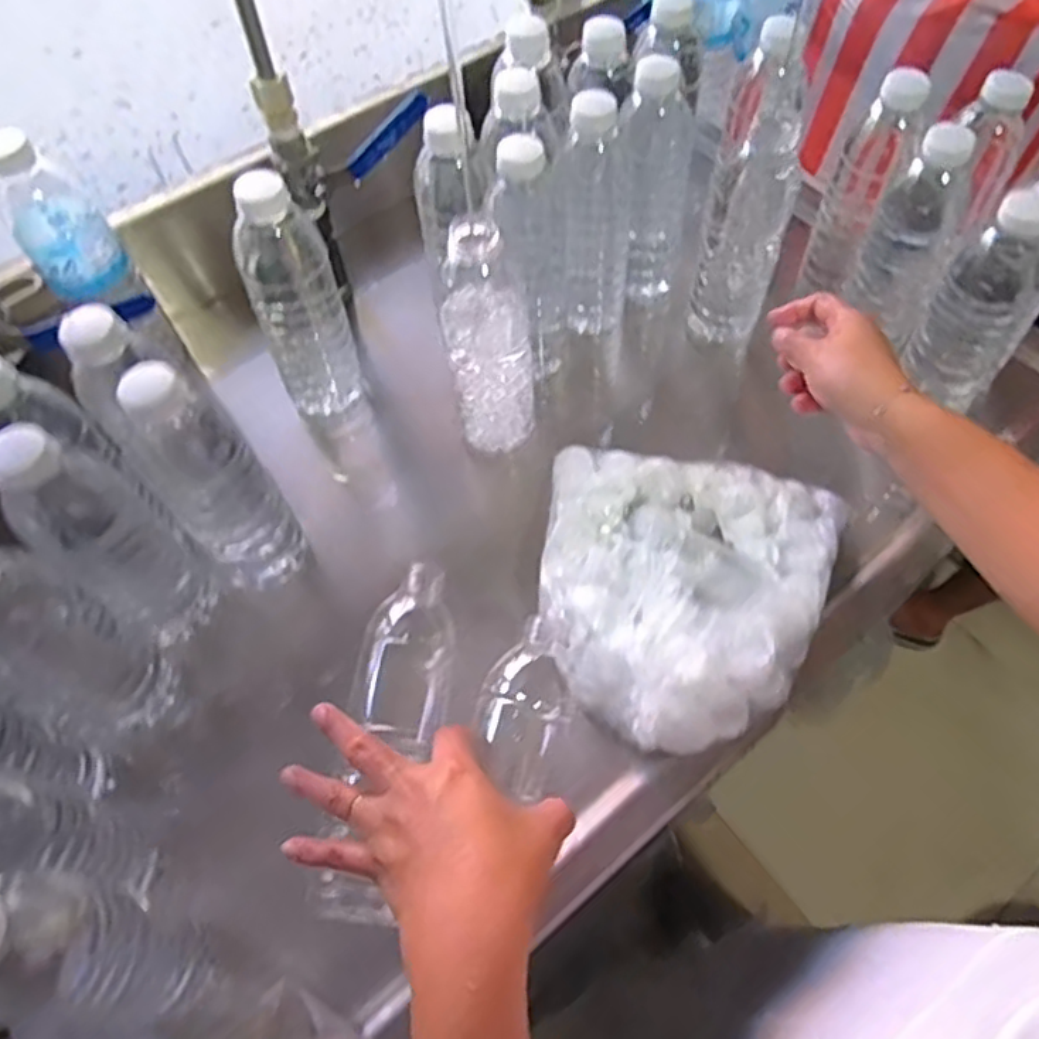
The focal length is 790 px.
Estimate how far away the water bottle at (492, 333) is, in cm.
56.3
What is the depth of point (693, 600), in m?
0.51
